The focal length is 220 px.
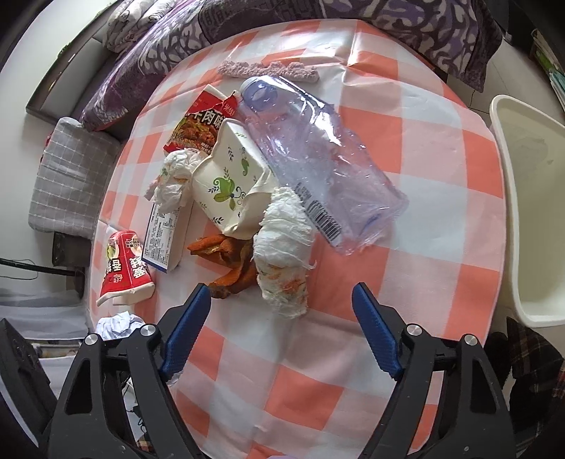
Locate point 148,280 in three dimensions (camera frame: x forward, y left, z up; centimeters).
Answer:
(22.1, 16.2, -6.1)

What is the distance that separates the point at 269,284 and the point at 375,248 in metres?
0.079

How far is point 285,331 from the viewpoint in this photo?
161mm

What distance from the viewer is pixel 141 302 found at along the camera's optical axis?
24.5cm

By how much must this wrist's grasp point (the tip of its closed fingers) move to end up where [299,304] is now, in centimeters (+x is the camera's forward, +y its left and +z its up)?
(1.3, -1.1, -1.4)

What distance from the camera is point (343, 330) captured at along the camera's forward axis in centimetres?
14.4

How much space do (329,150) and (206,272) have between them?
15.9 cm

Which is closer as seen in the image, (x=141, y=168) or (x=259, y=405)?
(x=259, y=405)

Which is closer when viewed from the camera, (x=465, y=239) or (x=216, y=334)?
(x=465, y=239)

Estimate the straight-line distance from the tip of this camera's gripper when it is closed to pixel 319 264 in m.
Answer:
0.043

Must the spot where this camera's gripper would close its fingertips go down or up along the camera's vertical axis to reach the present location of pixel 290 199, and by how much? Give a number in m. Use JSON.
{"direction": "up", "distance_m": 0.055}

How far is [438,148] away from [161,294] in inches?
12.75

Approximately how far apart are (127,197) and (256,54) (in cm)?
31.4

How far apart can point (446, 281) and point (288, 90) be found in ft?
0.612

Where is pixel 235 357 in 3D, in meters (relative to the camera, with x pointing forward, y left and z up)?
(0.174, 0.044, -0.117)

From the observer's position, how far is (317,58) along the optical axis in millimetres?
186

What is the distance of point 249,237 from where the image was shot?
0.553 feet

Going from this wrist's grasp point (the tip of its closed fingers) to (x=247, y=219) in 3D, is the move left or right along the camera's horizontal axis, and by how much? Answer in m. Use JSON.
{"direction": "left", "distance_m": 0.027}

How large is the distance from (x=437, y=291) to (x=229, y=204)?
6.96 inches

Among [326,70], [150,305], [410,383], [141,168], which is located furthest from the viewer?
[141,168]

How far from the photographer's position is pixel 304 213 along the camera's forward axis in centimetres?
13.3

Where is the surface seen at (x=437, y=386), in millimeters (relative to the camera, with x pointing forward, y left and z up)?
(101, -118, -119)

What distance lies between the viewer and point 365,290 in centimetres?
10.4

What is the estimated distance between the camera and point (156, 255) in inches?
8.49

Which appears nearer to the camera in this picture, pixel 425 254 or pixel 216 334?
pixel 425 254

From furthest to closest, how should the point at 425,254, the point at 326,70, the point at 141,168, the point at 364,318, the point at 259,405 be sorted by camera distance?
the point at 141,168 > the point at 326,70 > the point at 259,405 > the point at 425,254 > the point at 364,318

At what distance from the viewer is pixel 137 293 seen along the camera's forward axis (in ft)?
0.705
